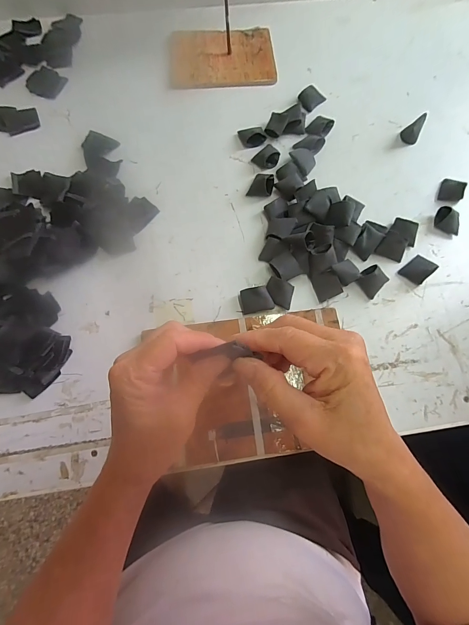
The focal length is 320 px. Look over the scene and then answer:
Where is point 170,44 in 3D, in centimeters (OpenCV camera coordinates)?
(-12.4, -51.9, 61.5)

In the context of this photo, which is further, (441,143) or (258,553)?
(441,143)

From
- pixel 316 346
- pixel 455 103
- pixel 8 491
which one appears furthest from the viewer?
pixel 455 103

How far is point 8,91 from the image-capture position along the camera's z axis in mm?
577

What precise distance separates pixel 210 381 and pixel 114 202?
0.38 meters

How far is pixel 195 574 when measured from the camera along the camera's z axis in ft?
1.07

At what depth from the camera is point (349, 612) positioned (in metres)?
0.33

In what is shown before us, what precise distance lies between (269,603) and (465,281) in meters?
0.49

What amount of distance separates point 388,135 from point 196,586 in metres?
0.72

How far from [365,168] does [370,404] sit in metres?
0.50

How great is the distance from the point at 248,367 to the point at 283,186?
0.40 meters

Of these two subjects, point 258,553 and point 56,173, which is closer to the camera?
point 258,553

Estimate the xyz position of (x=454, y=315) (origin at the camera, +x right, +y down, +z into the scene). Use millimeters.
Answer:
(326, 4, 468)

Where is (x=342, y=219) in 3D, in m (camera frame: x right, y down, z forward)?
(0.160, -0.138, 0.468)

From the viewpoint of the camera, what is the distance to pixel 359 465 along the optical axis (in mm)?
186

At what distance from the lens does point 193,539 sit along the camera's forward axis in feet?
1.25

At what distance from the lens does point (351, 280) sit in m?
0.46

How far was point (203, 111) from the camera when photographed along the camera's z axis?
22.49 inches

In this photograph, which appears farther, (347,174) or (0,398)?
(347,174)

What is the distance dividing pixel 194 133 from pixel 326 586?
0.67 m

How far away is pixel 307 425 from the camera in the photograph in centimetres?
18.1

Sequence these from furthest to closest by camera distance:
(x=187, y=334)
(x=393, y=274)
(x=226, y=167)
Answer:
(x=226, y=167) → (x=393, y=274) → (x=187, y=334)

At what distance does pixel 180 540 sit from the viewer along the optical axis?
388 mm
